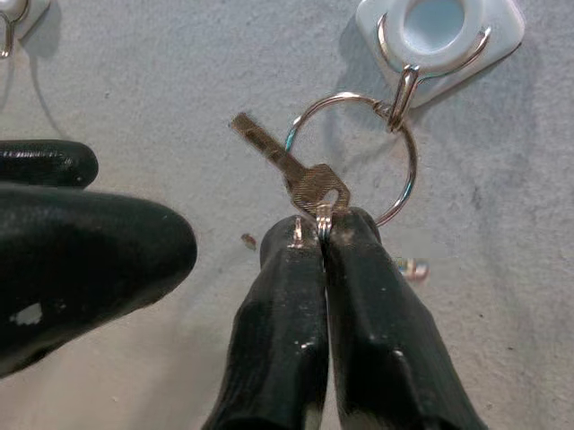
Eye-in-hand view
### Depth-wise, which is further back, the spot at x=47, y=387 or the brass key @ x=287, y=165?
The spot at x=47, y=387.

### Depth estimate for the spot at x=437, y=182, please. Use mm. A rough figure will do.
130 mm.

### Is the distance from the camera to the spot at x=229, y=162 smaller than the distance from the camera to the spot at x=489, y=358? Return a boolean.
False

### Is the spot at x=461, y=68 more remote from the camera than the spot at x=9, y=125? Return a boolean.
False

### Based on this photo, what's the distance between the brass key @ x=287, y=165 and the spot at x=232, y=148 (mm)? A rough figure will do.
62 mm.

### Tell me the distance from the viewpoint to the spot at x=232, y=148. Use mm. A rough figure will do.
164 mm.

